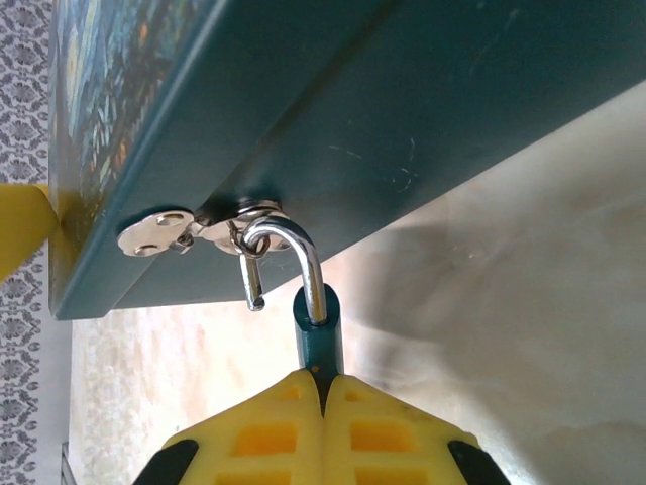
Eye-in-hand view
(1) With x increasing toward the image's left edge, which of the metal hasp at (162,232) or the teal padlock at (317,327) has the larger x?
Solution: the metal hasp
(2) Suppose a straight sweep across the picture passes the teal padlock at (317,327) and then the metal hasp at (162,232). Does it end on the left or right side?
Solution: left
